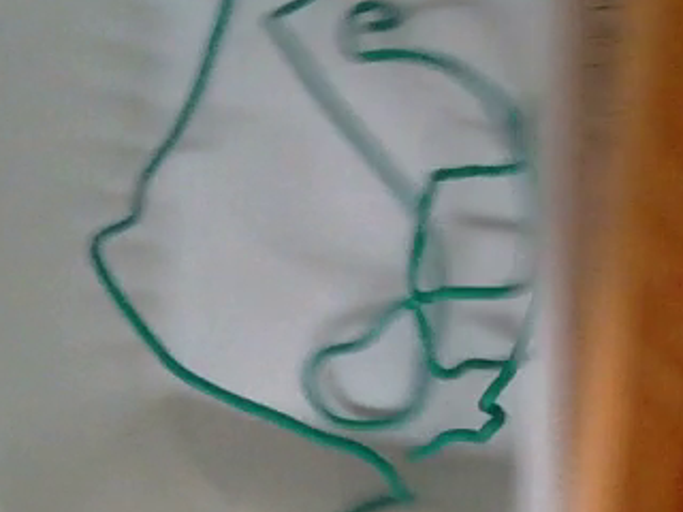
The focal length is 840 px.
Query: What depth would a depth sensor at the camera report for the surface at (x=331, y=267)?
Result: approx. 9.5 inches
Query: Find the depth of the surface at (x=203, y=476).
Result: approx. 10.5 inches
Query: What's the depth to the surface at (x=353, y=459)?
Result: approx. 9.3 inches
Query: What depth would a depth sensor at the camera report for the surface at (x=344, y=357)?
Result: approx. 9.4 inches
